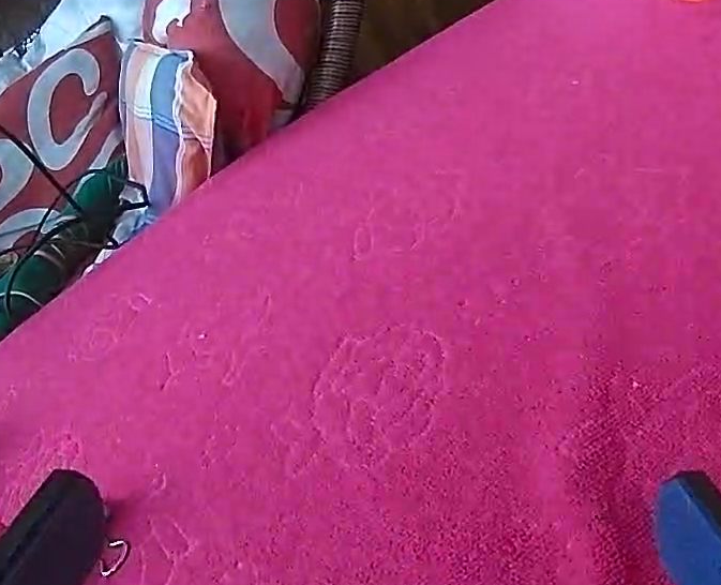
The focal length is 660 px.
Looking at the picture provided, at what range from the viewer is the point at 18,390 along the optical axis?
36.7 centimetres

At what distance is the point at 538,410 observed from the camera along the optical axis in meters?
0.181

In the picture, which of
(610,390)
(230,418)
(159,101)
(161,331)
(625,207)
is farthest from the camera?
(159,101)

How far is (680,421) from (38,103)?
87.1 centimetres

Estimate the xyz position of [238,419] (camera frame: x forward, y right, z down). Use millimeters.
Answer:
(246, -47, 48)

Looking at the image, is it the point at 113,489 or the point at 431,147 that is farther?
the point at 431,147

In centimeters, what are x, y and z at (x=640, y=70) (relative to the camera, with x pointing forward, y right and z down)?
(29.4, 13.8, -11.0)

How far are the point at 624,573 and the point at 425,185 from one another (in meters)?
0.212

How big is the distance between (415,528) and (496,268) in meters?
0.104

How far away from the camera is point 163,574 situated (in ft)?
0.657

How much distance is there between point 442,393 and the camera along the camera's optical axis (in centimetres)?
20.5

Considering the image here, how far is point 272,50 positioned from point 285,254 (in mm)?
202

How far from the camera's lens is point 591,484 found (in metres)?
0.153

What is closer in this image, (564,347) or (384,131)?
(564,347)

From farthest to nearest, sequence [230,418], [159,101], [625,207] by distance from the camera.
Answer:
[159,101] → [230,418] → [625,207]

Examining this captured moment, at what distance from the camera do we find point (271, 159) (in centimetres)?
42.9

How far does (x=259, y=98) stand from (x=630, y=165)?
0.938ft

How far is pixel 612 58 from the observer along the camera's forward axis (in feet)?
1.031

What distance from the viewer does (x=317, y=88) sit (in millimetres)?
479

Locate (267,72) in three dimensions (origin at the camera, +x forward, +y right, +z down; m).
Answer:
(0.449, -0.067, -0.156)

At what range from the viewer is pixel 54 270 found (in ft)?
1.933

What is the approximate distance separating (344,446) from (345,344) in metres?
0.050

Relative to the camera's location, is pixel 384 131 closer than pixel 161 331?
No
